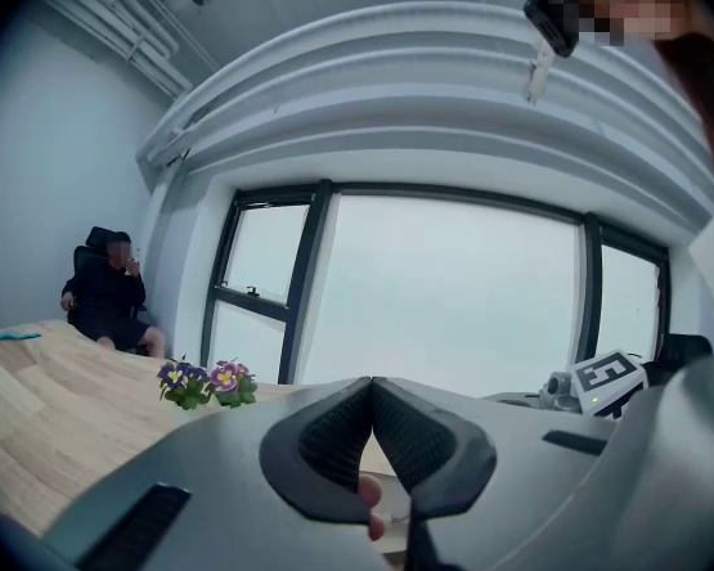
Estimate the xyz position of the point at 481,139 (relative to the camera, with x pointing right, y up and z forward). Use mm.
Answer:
(563, 674, 667)

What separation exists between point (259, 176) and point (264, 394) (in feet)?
4.554

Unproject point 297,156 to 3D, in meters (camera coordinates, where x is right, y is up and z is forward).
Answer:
(-0.334, 0.721, 0.949)

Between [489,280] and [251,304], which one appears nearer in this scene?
[489,280]

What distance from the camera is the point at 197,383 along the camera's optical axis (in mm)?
292

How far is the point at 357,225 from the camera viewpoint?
115.5 centimetres

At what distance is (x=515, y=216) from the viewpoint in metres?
0.872

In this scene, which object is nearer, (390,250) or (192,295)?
(390,250)

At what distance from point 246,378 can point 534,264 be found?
1.308 metres

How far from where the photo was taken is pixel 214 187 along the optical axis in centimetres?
125.8

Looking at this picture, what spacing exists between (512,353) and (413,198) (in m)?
1.020

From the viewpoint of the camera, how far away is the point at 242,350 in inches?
51.25

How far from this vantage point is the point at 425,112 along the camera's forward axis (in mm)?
734

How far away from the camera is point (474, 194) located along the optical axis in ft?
3.026

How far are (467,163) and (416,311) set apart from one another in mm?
775

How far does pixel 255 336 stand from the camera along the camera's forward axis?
4.162 ft

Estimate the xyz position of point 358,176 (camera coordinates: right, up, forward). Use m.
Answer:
(0.004, 0.655, 1.079)

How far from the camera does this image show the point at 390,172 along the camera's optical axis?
975 millimetres

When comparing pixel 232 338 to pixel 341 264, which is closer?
pixel 341 264

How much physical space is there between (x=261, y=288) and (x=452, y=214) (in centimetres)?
132.9

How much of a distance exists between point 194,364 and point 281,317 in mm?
1019
